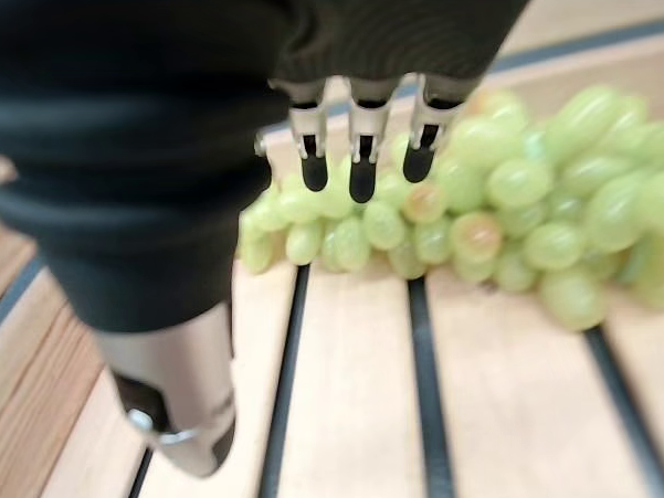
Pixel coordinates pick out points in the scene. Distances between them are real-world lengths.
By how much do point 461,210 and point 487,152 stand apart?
0.096ft

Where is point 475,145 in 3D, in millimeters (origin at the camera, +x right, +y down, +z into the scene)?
(66, -48, 169)

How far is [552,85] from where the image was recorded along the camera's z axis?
0.204 m

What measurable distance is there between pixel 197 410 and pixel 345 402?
120mm

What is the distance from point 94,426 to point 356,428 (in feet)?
0.514

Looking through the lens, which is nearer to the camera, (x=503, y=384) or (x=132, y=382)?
(x=132, y=382)

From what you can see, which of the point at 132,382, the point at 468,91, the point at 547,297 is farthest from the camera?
the point at 547,297

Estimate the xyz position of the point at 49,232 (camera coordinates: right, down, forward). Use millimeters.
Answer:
(-37, -2, 45)

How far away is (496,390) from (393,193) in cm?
10.8

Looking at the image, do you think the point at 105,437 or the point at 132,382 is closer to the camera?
the point at 132,382

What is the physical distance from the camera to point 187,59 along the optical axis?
43 mm

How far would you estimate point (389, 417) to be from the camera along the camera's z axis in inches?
6.26

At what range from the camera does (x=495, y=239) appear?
175mm

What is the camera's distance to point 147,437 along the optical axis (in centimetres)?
6.4

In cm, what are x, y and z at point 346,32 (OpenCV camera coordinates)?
(0.2, -3.5, 6.0)

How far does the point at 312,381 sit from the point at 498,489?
0.305ft

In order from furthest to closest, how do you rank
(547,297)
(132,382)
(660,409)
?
(547,297) → (660,409) → (132,382)

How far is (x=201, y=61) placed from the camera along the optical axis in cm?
4.4

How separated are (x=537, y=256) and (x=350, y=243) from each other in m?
0.094

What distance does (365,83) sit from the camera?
102 mm

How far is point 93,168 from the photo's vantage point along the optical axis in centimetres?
4.4

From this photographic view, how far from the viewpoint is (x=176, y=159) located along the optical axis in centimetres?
4.6

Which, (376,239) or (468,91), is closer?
(468,91)
